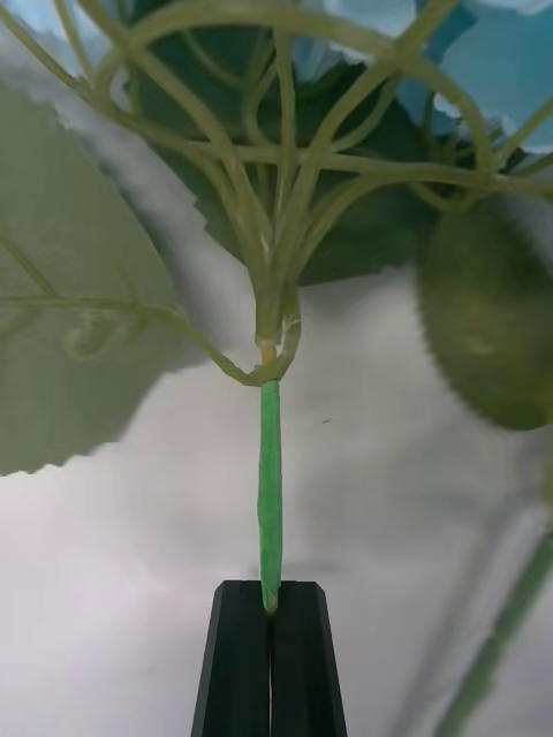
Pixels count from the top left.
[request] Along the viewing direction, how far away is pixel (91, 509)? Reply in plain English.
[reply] Roughly 4.3 in.
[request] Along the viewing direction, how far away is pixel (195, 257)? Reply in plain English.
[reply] Roughly 3.8 in.
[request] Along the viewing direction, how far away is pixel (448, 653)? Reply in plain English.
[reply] Roughly 4.6 in.
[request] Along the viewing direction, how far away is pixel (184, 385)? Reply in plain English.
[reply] Roughly 4.1 in.
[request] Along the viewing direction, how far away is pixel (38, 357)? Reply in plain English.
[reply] Roughly 3.9 in.
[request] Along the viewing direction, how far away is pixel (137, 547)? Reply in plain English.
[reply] Roughly 4.3 in.
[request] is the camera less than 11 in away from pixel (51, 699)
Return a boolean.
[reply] True
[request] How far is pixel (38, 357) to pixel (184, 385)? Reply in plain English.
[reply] Looks like 1.3 in.
